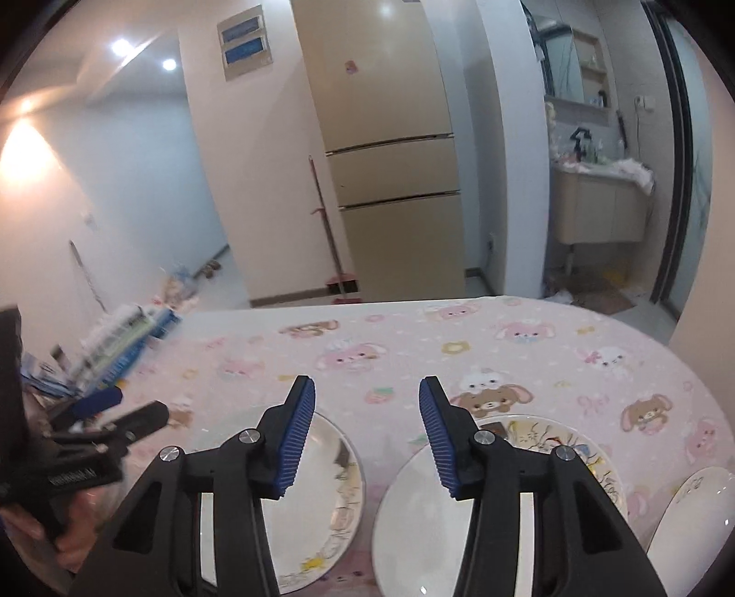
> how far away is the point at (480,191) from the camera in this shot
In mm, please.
~1448mm
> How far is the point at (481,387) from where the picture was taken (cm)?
~28.3cm
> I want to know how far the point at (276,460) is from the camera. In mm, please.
~71mm
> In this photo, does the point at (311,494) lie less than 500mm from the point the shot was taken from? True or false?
true
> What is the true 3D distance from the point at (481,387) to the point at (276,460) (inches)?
~10.4in
